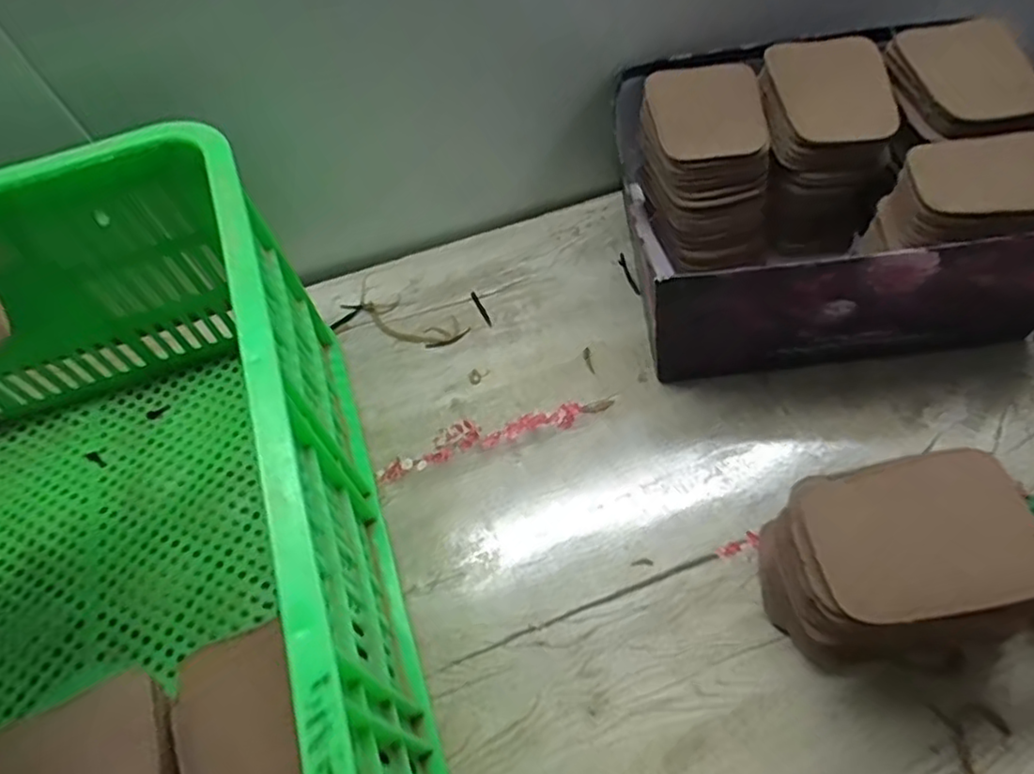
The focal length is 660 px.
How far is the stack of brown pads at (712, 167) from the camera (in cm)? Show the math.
Edge pixels: (700, 67), (712, 269)
Actual size ≈ 17.2 cm
Size in the image = √((712 − 700)² + (269 − 67)²) = 202 px
Distance = focal length × actual size / size in the image = 660 × 17.2 / 202 = 56.2 cm
